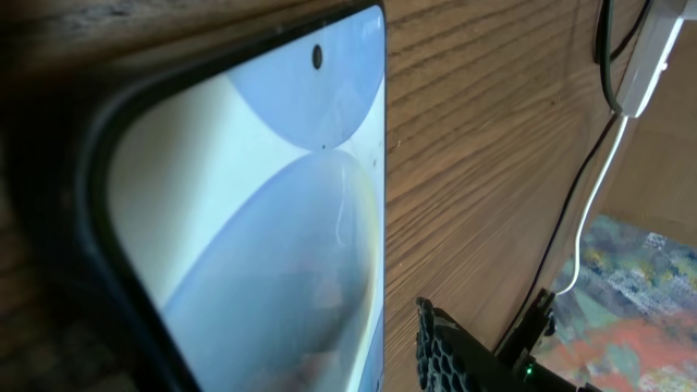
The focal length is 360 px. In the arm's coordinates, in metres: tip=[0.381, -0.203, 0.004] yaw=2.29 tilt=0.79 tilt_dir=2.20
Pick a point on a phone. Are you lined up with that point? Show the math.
Phone: pixel (219, 161)
Spot straight below the gripper: (327, 306)
Gap right in the image ~ -0.024 m
Gap up in the image ~ 0.053 m
Image right, in the arm's axes = (cos(yaw), sin(yaw)) = (cos(2.29), sin(2.29)) = (-0.659, 0.752)
Image up, in the arm's axes = (-sin(yaw), cos(yaw)) = (-0.752, -0.659)
Move = gap right * image right + gap up * image up = -0.024 * (-0.659, 0.752) + 0.053 * (-0.752, -0.659) = (-0.024, -0.053) m
Target = tip + move = (0.381, -0.203) + (-0.024, -0.053) = (0.357, -0.256) m
Distance to move = sqrt((-0.024)**2 + (-0.053)**2) = 0.058 m
Lined up (within 0.02 m)? 0.058 >= 0.02, so no
